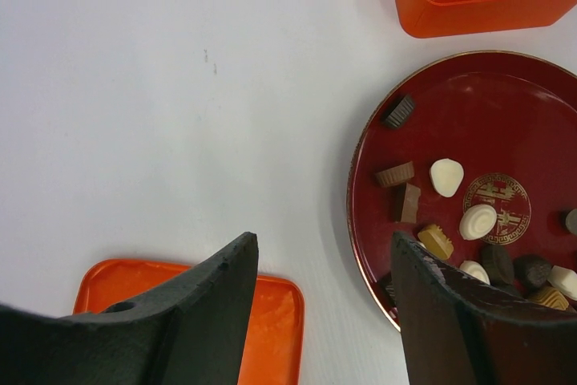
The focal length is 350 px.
1. An arrow drawn on the photo from the orange lid at (118, 278) to the chocolate at (495, 260) points which way horizontally, left or right?
right
2. To make space for a caption beside the orange lid at (118, 278), away from the round tan emblem at (495, 190), should the image be padded on the left or right edge?
left
3. Stitching this image onto the left end of a panorama, would the red plate at (510, 116) sit nearer the stitch line than the far edge?
yes
